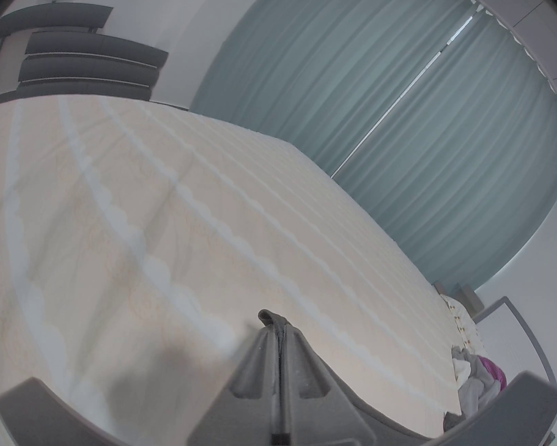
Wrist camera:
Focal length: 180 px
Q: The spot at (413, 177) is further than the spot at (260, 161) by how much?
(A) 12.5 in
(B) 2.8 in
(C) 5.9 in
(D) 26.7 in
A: D
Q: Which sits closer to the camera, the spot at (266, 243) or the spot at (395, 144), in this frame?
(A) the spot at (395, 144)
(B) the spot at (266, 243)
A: B
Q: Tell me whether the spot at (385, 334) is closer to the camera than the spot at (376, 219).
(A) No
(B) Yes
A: B
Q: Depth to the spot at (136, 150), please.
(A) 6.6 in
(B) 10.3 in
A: A
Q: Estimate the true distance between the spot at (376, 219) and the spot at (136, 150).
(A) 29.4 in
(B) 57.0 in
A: B
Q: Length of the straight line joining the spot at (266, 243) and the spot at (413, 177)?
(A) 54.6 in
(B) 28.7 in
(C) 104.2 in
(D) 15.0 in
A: A
